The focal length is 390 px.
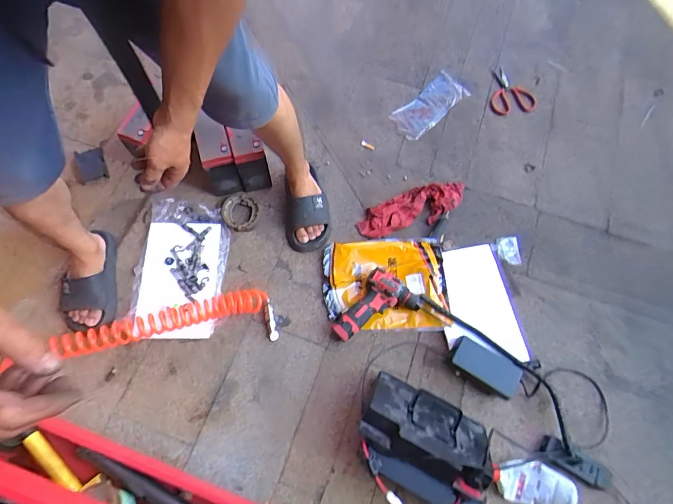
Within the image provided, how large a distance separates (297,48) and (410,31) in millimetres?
353

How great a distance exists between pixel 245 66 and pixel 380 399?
657 mm

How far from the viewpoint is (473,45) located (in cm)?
120.7

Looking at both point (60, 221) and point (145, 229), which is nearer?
point (60, 221)

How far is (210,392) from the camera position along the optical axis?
88.5cm

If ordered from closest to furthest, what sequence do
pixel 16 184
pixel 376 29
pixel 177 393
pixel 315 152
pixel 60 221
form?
1. pixel 16 184
2. pixel 60 221
3. pixel 177 393
4. pixel 315 152
5. pixel 376 29

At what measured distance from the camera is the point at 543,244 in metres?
1.01

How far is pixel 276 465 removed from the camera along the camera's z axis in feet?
2.75

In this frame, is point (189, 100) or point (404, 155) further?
point (404, 155)

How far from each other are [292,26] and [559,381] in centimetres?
126.1

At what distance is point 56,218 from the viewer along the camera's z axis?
713mm

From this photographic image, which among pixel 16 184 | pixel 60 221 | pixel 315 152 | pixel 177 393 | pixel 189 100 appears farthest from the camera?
pixel 315 152

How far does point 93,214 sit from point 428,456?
3.178ft

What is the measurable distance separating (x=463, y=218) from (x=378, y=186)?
9.52 inches

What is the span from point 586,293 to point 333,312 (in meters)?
0.65

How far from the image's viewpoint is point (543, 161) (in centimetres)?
112.2

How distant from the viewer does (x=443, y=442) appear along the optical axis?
74.9cm

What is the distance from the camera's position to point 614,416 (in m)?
0.89

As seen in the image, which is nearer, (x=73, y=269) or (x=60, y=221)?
(x=60, y=221)

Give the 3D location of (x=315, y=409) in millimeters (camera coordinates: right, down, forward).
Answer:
(-48, 356, 880)

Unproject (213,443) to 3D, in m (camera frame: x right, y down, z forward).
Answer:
(-0.269, 0.417, 0.849)

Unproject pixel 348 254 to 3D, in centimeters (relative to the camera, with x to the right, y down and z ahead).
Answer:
(3.1, 0.7, 98.4)

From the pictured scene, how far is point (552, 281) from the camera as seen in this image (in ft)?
3.15
